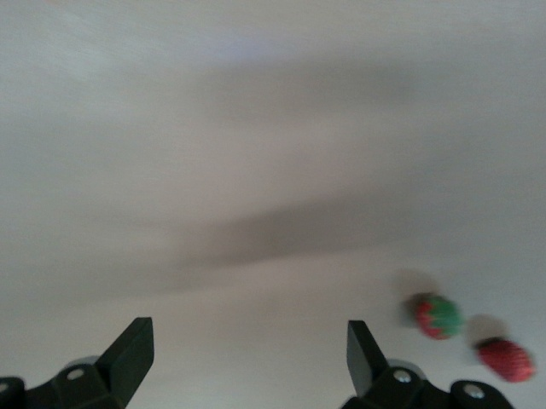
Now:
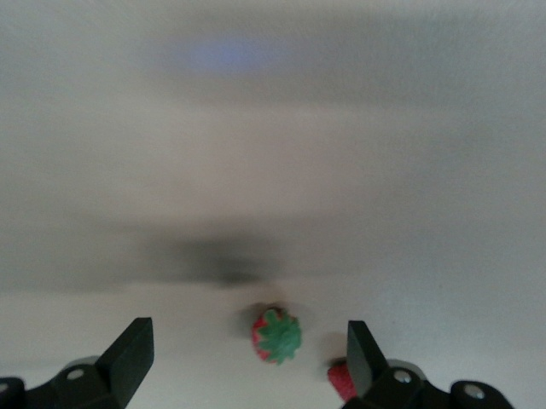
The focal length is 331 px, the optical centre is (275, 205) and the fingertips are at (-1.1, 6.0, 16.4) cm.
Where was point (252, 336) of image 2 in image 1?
[418, 318]
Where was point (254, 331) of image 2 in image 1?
[420, 313]
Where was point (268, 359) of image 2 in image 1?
[438, 335]
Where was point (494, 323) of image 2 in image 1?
out of view
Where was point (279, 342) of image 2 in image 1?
[447, 320]
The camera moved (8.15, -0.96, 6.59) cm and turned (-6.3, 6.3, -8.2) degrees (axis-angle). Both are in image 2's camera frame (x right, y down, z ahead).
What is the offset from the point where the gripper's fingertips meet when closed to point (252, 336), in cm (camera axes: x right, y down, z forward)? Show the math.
In image 1: (418, 318)
Lens distortion: small
Corrected for the turn = (418, 318) rotated by (6.3, -6.3, 8.2) degrees = (359, 291)
Disparity in x = 359 - 252 = 107 px
Pixels from centre = 359 - 275 = 84 px
Depth = (focal length × move right - pixels from centre × move ahead) / disparity = (331 × 8.15 - 84 × 6.59) / 107 = (2697.65 - 553.56) / 107 = 2144.09 / 107 = 20.0 cm
Right of the camera = (x - centre x) × depth / focal length = (252 - 275) × 20.0 / 331 = -1.4 cm
Down from the camera = (y - centre y) × depth / focal length = (336 - 205) × 20.0 / 331 = 7.9 cm
Offset = (right, down, depth) - fingertips = (-1.4, 7.9, 20.0) - (-1.1, 6.0, 16.4) = (-0.3, 1.9, 3.6) cm
Between the fingers? no
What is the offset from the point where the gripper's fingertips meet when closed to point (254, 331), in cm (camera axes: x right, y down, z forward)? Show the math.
In image 1: (420, 313)
Lens distortion: small
Corrected for the turn = (420, 313) rotated by (6.3, -6.3, 8.2) degrees = (362, 286)
Disparity in x = 362 - 254 = 108 px
Pixels from centre = 362 - 275 = 87 px
Depth = (focal length × move right - pixels from centre × move ahead) / disparity = (331 × 8.15 - 87 × 6.59) / 108 = (2697.65 - 573.33) / 108 = 2124.32 / 108 = 19.7 cm
Right of the camera = (x - centre x) × depth / focal length = (254 - 275) × 19.7 / 331 = -1.2 cm
Down from the camera = (y - centre y) × depth / focal length = (331 - 205) × 19.7 / 331 = 7.5 cm
Offset = (right, down, depth) - fingertips = (-1.2, 7.5, 19.7) - (-1.1, 6.0, 16.4) = (-0.1, 1.5, 3.3) cm
Between the fingers? no
